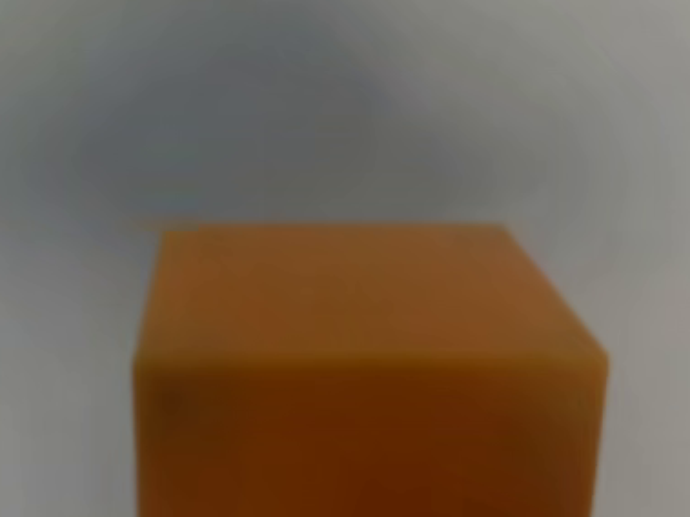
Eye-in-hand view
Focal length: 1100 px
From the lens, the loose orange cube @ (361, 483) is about 0.093 metres away.
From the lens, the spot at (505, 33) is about 0.165 metres away.
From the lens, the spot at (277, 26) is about 0.164 metres away.
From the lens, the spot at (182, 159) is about 0.169 metres away.
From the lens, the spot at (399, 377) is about 0.091 metres away.
